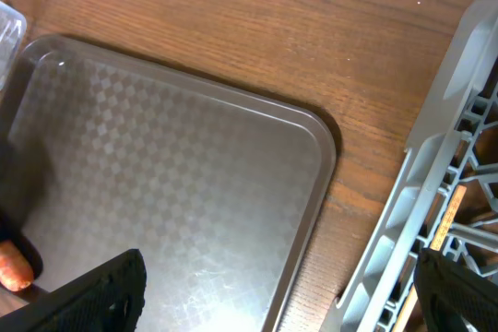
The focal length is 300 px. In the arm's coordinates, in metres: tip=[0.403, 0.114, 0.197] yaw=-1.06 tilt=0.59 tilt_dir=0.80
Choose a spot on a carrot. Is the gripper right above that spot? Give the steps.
Carrot: pixel (11, 266)
Where the gripper would land: (313, 227)
Offset right in the image ≈ -0.344 m
Offset up in the image ≈ -0.050 m
Image right, in the arm's axes = (cos(yaw), sin(yaw)) = (cos(-1.06), sin(-1.06)) = (0.489, -0.872)
Image up, in the arm's axes = (-sin(yaw), cos(yaw)) = (0.872, 0.489)
Move = offset right × image right + offset up × image up = -0.344 × (0.489, -0.872) + (-0.050) × (0.872, 0.489) = (-0.212, 0.276) m
Target = tip + move = (0.403, 0.114) + (-0.212, 0.276) = (0.191, 0.390) m
Length of the move = √((-0.212)² + 0.276²) = 0.348 m
Lined up (within 0.02 m)? 0.348 ≥ 0.02, so no
